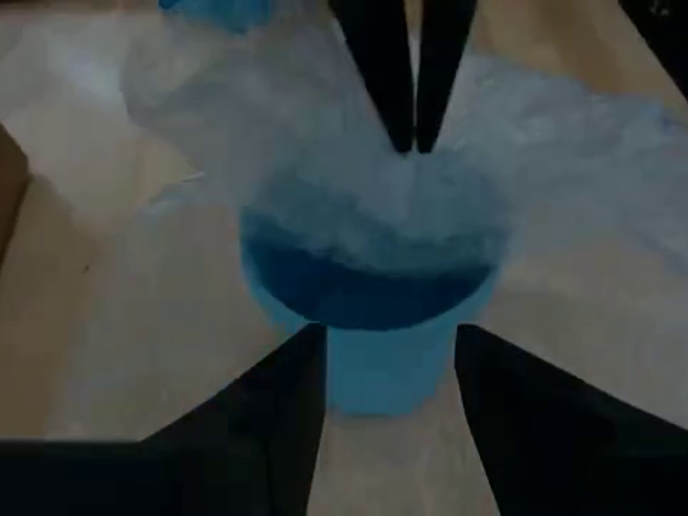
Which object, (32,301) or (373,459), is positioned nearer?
(373,459)

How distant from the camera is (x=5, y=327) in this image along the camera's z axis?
9.81 inches

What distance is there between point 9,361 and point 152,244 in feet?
0.308

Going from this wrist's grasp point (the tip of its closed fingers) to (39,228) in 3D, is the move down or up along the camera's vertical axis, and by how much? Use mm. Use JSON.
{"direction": "up", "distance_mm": 39}

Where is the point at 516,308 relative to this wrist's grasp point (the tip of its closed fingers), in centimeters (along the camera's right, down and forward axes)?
(7.8, 0.6, 12.7)

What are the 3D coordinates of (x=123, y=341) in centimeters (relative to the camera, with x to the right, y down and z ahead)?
(-11.4, 4.3, 24.0)

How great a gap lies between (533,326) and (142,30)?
1.389 ft

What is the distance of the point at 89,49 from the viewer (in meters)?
0.417

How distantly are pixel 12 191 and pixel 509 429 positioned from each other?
335mm

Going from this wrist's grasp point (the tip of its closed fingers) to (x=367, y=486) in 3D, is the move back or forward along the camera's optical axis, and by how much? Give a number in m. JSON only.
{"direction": "forward", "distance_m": 0.083}

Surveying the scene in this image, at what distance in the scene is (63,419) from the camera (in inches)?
8.54

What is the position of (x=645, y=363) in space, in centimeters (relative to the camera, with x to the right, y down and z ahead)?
(14.2, 5.0, 21.5)

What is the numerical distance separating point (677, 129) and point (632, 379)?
0.182 meters

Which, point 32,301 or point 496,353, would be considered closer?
point 496,353

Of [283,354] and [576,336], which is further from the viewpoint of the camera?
[576,336]

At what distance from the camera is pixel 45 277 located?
0.268m

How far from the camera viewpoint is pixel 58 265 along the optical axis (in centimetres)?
27.2

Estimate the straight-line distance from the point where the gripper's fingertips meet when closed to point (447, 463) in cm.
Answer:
11.4

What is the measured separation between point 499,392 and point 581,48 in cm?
38.2

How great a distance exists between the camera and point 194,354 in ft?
0.765

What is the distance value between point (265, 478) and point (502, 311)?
0.663 feet

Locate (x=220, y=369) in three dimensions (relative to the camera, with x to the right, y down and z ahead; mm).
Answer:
(-61, 55, 228)

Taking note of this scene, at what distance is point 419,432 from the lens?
0.669ft

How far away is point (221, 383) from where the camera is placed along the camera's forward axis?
0.733 ft

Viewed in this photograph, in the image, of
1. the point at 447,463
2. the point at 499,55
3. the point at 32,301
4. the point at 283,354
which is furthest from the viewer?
the point at 499,55

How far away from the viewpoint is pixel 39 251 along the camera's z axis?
0.917 ft

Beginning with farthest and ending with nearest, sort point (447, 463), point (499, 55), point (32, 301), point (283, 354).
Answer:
point (499, 55) > point (32, 301) > point (447, 463) > point (283, 354)
